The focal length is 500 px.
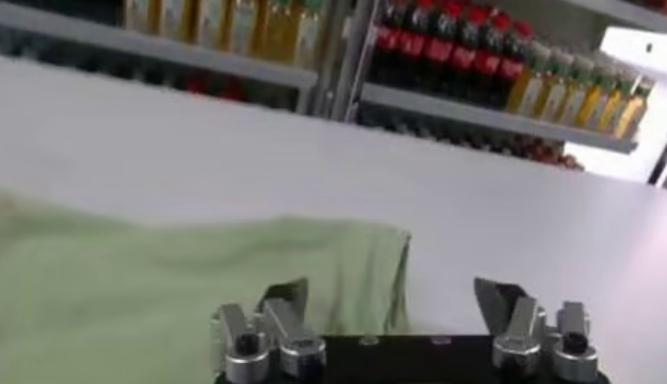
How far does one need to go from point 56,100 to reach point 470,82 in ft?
3.313

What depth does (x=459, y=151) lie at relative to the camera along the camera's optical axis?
703mm

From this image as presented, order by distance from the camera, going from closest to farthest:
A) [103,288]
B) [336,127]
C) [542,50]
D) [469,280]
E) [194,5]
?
[103,288]
[469,280]
[336,127]
[194,5]
[542,50]

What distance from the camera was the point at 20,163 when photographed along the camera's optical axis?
39.6 centimetres

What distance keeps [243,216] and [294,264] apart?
0.233ft

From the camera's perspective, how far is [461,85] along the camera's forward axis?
1.260 metres

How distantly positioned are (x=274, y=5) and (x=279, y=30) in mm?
56

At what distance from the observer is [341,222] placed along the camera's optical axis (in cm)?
41.3

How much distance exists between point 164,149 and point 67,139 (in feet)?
0.265

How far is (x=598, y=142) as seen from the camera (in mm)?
1392

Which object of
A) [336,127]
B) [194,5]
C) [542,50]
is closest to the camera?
[336,127]

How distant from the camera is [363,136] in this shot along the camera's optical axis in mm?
648

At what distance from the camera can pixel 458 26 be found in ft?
3.944

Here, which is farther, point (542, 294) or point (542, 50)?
point (542, 50)

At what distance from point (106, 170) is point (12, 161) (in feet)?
0.214

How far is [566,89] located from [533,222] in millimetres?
917

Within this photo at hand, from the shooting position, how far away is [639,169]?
6.767 ft

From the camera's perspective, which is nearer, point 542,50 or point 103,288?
point 103,288

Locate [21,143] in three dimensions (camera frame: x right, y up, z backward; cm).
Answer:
(-25.5, 4.0, -42.1)

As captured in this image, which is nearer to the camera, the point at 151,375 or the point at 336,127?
the point at 151,375

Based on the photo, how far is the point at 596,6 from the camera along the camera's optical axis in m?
1.222

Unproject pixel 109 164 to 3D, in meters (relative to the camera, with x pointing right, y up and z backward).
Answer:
(-0.187, 0.023, -0.427)

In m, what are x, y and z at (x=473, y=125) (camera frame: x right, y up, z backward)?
(0.447, 0.210, -1.547)
